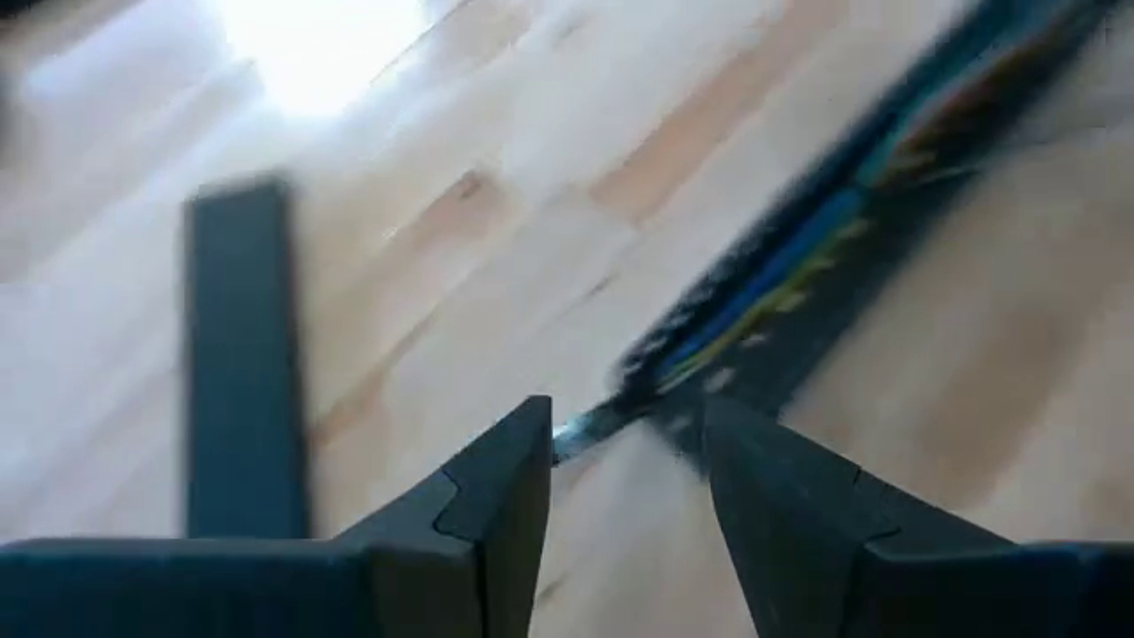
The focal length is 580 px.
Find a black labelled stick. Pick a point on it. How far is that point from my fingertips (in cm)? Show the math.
Where the fingertips would meet: pixel (623, 423), depth ≈ 11.0 cm
Black labelled stick: pixel (245, 449), depth ≈ 23.7 cm
Ahead = object depth - fingertip depth = 23.7 - 11.0 = 12.7 cm
Right of the fingertips ≈ -14.5 cm
Down from the fingertips ≈ 3.3 cm
Straight-line distance = sqrt(ahead^2 + right^2 + down^2) = sqrt(12.7^2 + (-14.5)^2 + 3.3^2) = 19.6 cm
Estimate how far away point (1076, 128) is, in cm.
27.7
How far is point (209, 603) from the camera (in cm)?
3.6
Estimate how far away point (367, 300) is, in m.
0.27
